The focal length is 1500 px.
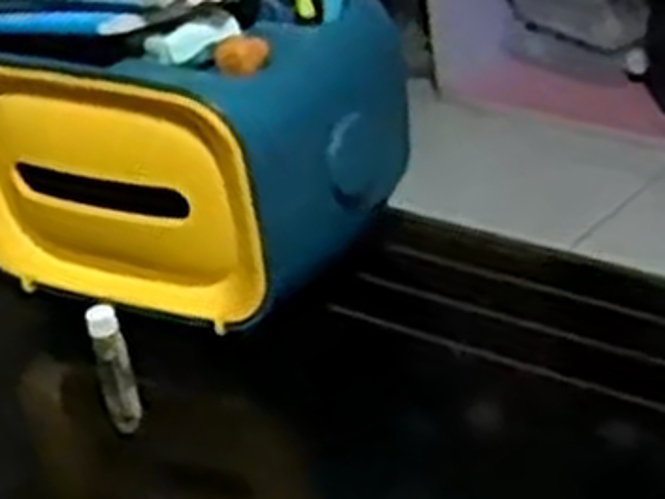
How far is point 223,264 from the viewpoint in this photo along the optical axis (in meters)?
0.71

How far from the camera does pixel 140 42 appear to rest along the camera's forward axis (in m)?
0.69

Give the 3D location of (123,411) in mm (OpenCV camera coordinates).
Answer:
(-93, 73, 699)

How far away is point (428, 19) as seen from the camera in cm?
245.4

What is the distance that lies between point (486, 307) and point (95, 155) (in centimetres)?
20.2

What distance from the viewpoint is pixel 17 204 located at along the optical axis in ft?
2.47

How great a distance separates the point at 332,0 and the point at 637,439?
262 mm

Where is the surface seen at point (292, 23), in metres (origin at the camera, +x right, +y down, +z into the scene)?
(-0.019, -0.110, 0.735)

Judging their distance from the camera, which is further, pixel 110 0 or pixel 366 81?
pixel 366 81

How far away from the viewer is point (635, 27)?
8.044 feet

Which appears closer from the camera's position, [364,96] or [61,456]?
[364,96]

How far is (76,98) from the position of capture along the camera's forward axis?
68.9cm

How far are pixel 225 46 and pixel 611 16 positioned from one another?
6.119 feet

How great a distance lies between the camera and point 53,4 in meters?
0.69

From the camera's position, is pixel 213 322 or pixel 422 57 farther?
pixel 422 57

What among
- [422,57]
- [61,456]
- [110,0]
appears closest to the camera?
[110,0]

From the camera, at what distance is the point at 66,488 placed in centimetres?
84.8

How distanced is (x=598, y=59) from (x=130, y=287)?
186.3 cm

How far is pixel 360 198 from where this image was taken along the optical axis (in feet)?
2.44

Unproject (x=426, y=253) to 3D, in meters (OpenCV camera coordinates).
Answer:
(0.050, 0.002, 0.799)

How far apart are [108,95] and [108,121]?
32mm

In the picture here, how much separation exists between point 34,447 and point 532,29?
5.954 ft

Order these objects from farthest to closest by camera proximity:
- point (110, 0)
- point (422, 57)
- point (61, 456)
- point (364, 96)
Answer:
point (422, 57) > point (61, 456) > point (364, 96) > point (110, 0)
